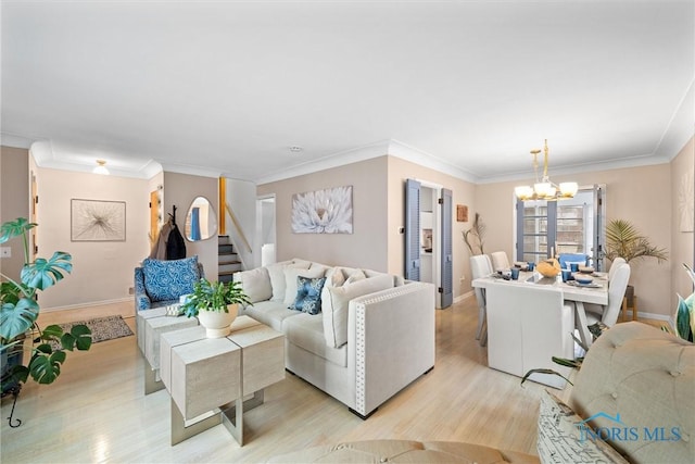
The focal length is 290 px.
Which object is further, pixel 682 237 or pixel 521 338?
pixel 682 237

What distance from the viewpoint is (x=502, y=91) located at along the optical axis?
2332mm

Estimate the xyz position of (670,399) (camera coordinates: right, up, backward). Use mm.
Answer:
(850, -440, -766)

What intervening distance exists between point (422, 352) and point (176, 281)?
114 inches

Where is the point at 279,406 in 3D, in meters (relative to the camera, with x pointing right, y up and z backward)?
(-0.50, -1.29, -2.14)

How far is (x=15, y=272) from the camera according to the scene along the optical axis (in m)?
3.31

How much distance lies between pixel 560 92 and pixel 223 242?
6764 millimetres

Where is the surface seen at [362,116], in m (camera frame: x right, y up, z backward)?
(0.14, 1.13, -2.86)

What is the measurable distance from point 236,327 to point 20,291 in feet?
4.99

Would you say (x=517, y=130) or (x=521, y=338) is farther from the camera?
(x=517, y=130)

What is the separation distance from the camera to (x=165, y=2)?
142 centimetres

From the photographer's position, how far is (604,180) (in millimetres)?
4707

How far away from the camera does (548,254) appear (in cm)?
519

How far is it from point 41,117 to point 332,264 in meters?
3.62

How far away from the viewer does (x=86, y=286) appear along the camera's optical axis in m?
4.89

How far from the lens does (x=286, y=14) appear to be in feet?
4.94

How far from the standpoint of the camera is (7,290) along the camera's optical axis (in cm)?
196

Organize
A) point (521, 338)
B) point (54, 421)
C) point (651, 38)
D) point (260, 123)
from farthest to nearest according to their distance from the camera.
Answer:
point (260, 123)
point (521, 338)
point (54, 421)
point (651, 38)

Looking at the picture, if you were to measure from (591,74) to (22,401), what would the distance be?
4.83 meters

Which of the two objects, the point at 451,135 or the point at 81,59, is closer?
the point at 81,59

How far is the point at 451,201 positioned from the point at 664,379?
440cm

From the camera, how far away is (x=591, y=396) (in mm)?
987

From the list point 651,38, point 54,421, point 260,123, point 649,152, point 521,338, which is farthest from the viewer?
point 649,152
